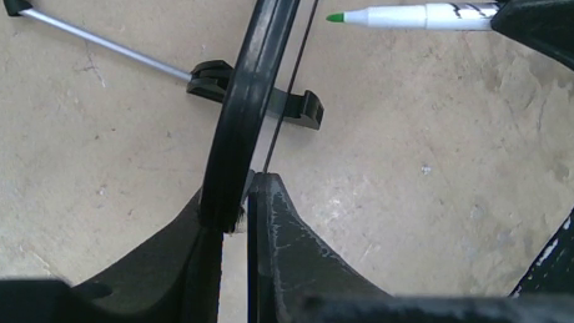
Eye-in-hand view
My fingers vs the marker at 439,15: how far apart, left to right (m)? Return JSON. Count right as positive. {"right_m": 0.065}
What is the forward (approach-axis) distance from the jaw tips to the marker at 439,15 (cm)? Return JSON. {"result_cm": 6.2}
